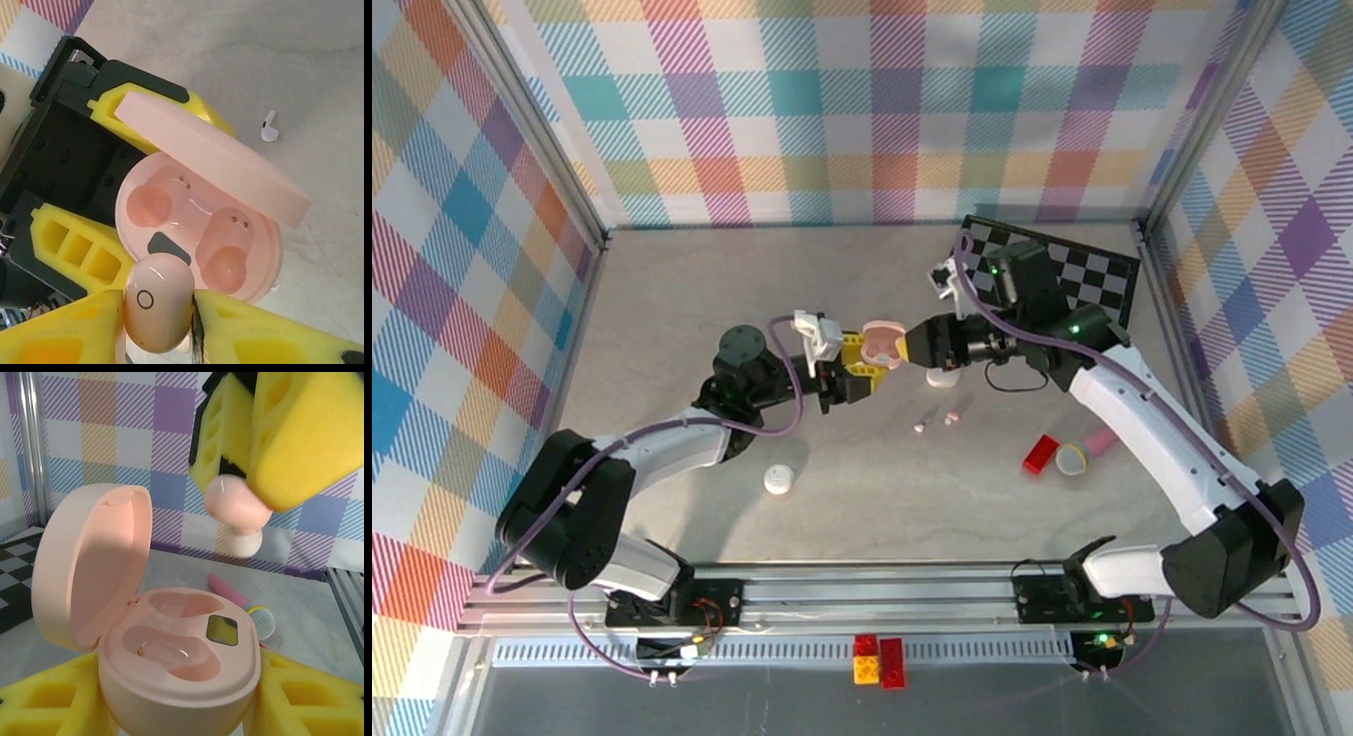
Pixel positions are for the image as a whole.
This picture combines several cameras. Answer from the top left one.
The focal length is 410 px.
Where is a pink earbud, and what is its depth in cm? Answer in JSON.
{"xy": [157, 305], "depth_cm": 8.4}
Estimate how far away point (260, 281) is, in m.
0.117
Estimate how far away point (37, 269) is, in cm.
14.7
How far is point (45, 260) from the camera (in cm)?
14.7
